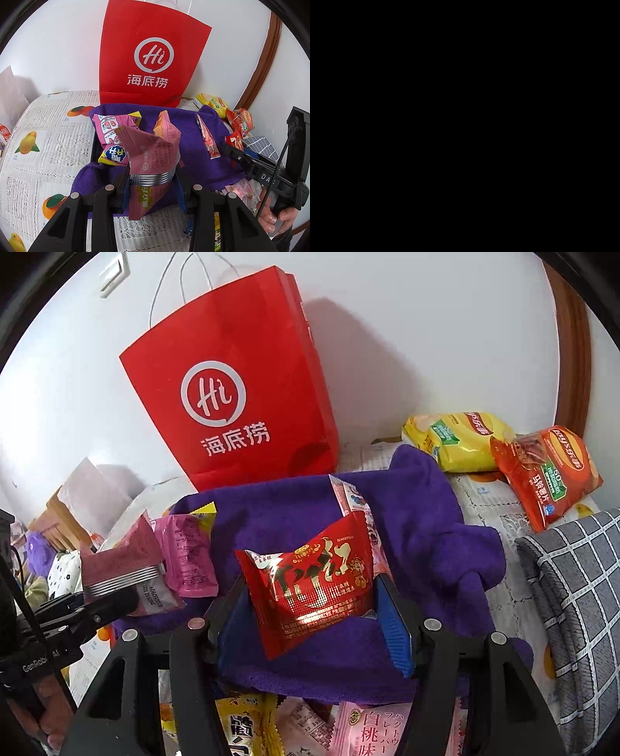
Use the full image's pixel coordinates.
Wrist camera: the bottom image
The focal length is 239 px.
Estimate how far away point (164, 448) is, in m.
0.425
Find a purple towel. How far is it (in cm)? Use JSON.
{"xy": [426, 523], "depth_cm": 19.3}
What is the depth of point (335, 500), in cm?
25.4
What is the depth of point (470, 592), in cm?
12.7
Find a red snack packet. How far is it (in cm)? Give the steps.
Pixel: (314, 582)
Edge pixels: (253, 605), (373, 561)
Size in the image = √((373 - 253)² + (605 - 561)²) = 128 px
Real size ≈ 5.8 cm
Distance from the camera = focal length × real size / size in the image = 239 × 5.8 / 128 = 10.8 cm
